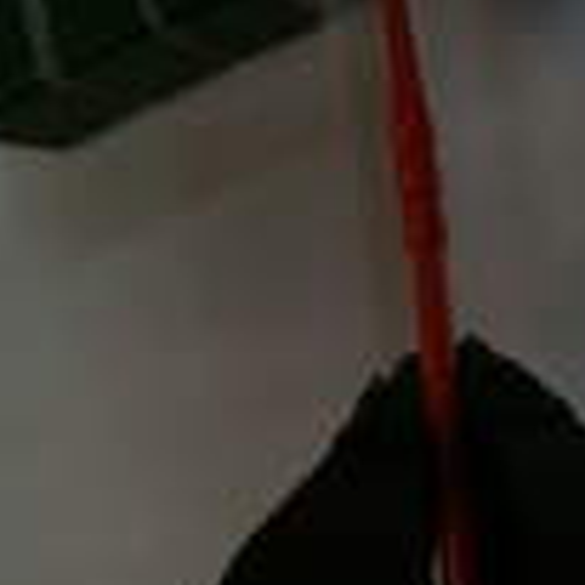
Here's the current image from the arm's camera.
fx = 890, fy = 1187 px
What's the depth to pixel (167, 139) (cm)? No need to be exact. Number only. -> 21
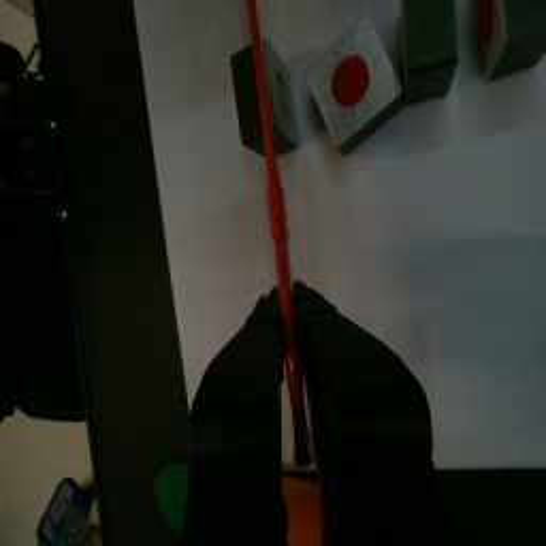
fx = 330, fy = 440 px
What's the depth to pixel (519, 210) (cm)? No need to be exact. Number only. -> 16
